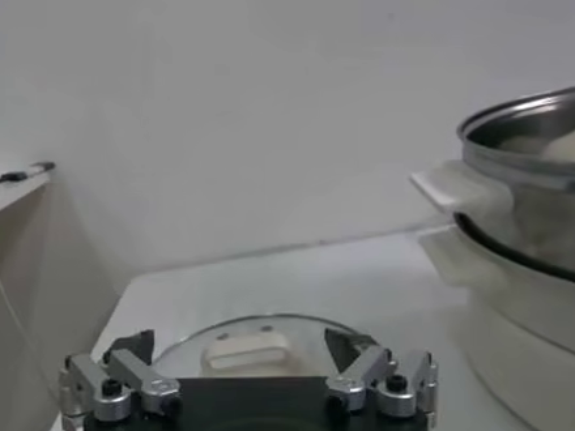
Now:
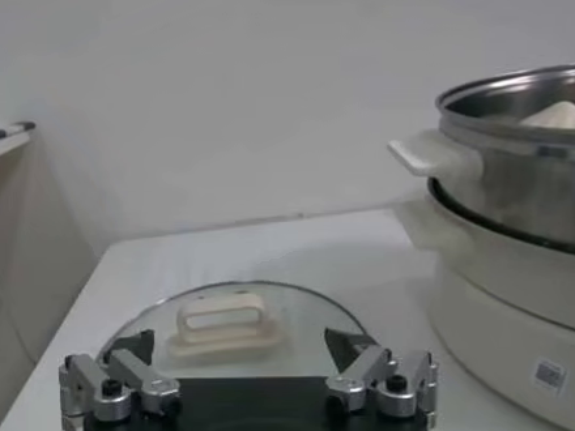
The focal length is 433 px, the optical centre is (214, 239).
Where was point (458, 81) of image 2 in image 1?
[479, 106]
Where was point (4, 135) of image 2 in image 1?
[25, 177]
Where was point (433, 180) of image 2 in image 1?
[460, 215]
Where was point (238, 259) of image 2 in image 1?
[260, 291]
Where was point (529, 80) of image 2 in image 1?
[556, 100]
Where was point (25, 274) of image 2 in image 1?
[48, 311]
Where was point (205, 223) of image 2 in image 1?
[226, 255]
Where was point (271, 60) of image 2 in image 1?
[284, 91]
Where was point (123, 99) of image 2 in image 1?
[140, 136]
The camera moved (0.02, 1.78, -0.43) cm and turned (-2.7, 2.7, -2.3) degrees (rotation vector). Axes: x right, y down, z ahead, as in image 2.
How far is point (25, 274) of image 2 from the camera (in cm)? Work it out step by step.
Same point in image 1: (48, 311)
Lens distortion: small
Corrected for the turn = (48, 311) rotated by (2.7, -2.7, 2.3) degrees = (23, 284)
Disparity in y = 284 - 274 = 10 px
Pixels from centre = 284 - 239 = 45 px
Depth = (focal length * move down - pixels from centre * move ahead) / disparity = (433 * 1.78 - 45 * (-0.43)) / 10 = (770.74 - (-19.35)) / 10 = 790.09 / 10 = 79.0 cm
